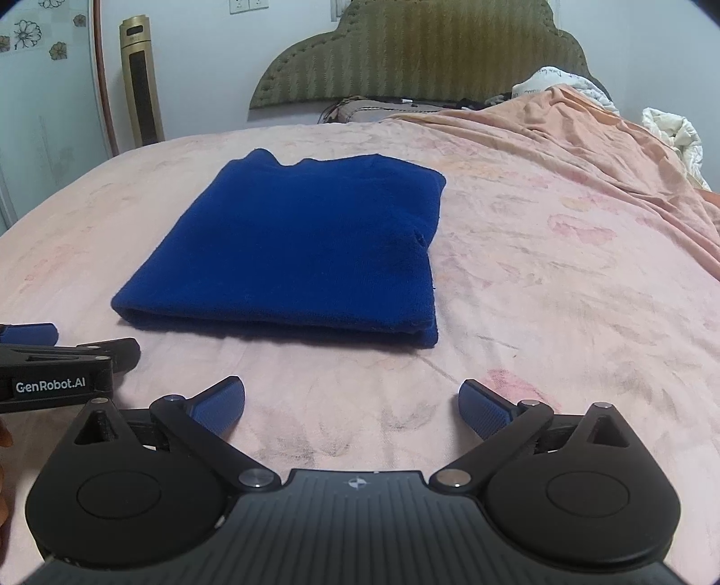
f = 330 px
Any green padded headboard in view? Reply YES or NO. YES.
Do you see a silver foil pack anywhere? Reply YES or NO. NO.
